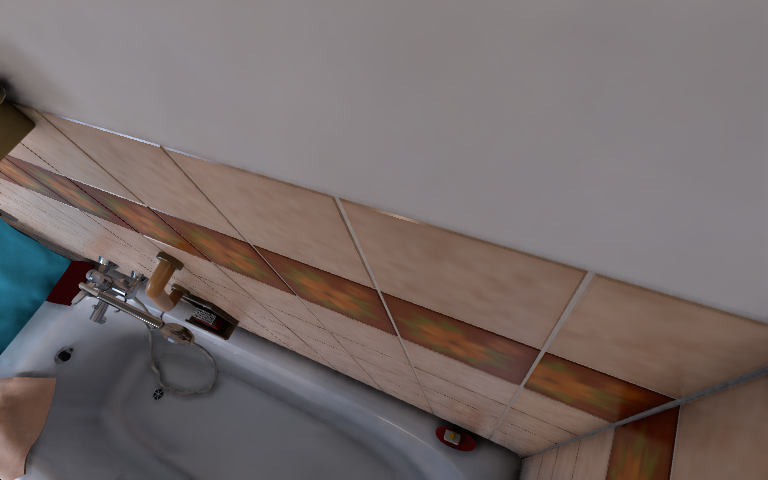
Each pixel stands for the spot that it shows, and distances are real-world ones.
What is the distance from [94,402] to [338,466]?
3.356ft

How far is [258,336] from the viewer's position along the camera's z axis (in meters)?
1.369

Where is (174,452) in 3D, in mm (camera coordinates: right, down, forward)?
(-801, 812, 1616)

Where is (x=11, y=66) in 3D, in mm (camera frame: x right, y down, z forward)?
(-278, -129, 315)

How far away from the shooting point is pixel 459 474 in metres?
1.091

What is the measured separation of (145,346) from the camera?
1.808 meters

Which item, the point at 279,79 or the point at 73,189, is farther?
the point at 73,189

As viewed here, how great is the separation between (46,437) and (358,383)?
3.646ft

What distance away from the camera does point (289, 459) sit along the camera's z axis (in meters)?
1.537

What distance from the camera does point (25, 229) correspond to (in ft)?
5.834

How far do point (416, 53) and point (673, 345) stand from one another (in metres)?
0.226

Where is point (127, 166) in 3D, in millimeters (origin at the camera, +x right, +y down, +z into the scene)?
(-243, -70, 401)

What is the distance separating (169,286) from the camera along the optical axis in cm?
124.2

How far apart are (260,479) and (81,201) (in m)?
1.260

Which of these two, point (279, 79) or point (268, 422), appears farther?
point (268, 422)

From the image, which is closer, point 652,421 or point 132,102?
point 132,102

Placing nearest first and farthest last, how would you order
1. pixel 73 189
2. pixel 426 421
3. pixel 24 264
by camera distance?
pixel 73 189, pixel 426 421, pixel 24 264

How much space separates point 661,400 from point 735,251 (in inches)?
8.76

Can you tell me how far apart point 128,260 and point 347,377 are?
0.681m

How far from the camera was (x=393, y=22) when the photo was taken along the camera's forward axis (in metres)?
0.141

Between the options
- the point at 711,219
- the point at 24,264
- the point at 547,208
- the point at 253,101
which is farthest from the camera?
the point at 24,264

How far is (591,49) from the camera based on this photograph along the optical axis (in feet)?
0.396

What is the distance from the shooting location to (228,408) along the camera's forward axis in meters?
1.664
